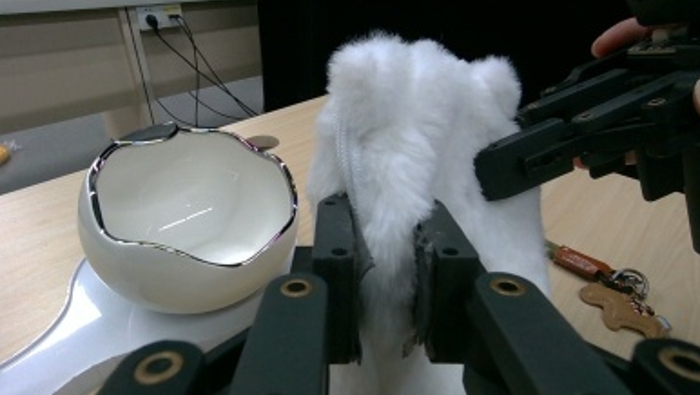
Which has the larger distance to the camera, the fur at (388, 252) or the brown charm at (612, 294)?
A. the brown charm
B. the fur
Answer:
A. the brown charm
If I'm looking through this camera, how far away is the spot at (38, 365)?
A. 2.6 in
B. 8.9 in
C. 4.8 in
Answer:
B. 8.9 in
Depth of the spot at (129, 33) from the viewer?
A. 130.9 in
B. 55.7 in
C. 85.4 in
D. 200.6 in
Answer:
B. 55.7 in
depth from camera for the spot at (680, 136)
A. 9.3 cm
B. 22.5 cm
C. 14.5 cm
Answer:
C. 14.5 cm
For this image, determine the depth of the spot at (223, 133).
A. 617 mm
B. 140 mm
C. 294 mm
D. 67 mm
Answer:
C. 294 mm
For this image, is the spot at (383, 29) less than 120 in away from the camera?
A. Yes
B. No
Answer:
A. Yes
